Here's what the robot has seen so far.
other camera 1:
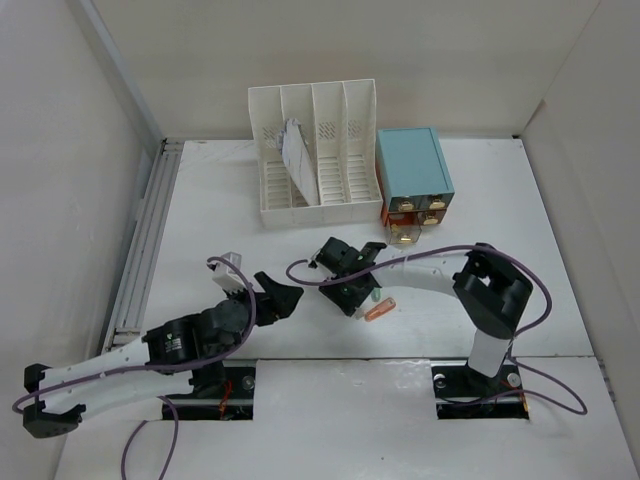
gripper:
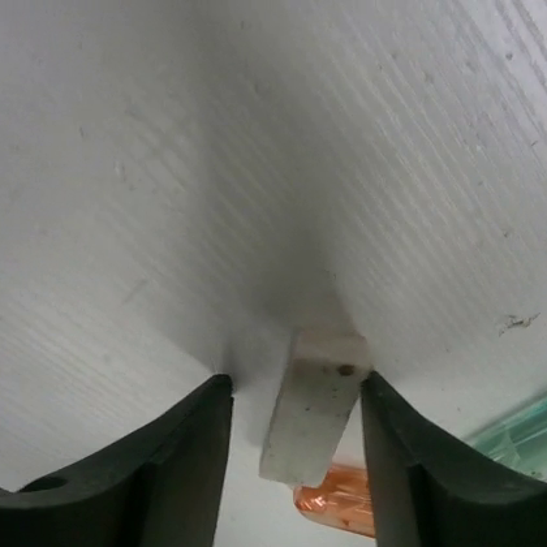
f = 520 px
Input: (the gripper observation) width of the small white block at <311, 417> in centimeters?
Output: 2.1 centimetres.
